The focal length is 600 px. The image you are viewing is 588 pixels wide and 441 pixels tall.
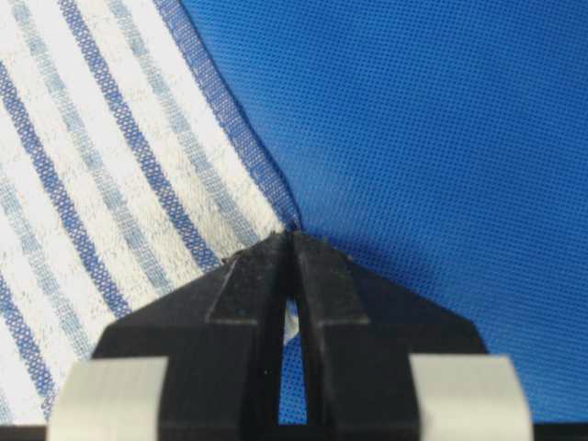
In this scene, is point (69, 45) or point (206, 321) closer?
point (206, 321)

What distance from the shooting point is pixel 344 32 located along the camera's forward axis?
6.71 inches

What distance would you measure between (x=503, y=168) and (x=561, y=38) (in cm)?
4.1

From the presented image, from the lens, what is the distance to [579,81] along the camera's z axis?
165 mm

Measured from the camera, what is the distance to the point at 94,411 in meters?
0.07

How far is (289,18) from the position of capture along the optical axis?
0.17 m

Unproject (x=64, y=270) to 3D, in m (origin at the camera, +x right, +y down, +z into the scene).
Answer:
(-0.063, 0.012, 0.166)

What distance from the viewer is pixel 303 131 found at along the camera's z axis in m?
0.17

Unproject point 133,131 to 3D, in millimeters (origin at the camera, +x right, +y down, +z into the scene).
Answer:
(-45, -28, 171)

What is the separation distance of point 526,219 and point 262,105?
0.262 feet

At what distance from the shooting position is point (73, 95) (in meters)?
0.17

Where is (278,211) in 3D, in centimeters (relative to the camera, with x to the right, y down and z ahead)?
(-0.3, -0.5, 16.7)

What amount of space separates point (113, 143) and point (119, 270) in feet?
0.12

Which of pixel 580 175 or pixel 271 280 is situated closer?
pixel 271 280

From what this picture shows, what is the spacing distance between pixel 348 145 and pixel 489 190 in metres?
0.04

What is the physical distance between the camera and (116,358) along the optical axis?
3.11 inches

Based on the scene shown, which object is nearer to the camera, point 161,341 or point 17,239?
point 161,341

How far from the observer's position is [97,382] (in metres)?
0.08

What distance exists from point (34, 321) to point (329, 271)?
0.09m

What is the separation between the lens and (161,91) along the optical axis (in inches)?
6.77
